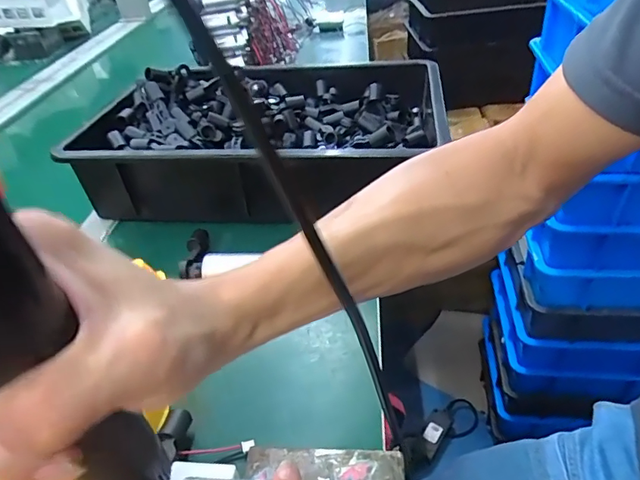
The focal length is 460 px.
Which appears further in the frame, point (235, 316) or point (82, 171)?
point (82, 171)

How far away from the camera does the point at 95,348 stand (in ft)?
0.419

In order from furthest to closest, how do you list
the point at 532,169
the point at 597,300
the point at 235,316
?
1. the point at 597,300
2. the point at 532,169
3. the point at 235,316

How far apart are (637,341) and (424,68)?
0.557m

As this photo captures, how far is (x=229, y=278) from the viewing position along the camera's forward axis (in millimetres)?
201

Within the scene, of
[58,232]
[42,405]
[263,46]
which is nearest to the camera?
[42,405]

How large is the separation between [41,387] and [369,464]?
0.718 feet

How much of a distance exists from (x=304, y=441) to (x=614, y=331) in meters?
0.629

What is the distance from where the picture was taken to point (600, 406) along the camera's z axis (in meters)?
0.451

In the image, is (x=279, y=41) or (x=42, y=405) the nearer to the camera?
(x=42, y=405)

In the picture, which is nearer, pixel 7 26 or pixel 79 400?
pixel 79 400

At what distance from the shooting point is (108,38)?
137.4 centimetres

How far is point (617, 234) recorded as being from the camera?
62.6 cm

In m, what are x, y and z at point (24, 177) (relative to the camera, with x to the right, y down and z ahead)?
(-0.847, -0.179, 1.350)

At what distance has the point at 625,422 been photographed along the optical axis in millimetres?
425

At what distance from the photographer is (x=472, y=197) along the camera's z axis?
10.44 inches

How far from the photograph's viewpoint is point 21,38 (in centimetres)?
111.5

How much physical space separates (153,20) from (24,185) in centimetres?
65.3

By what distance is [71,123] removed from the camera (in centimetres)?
134.3

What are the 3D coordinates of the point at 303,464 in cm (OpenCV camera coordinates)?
(-1.0, 14.1, 29.0)

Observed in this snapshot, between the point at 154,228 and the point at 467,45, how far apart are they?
94.1 centimetres

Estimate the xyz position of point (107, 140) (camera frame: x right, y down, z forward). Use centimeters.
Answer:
(-23.6, -11.0, 52.2)

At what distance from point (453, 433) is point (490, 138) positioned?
965 mm
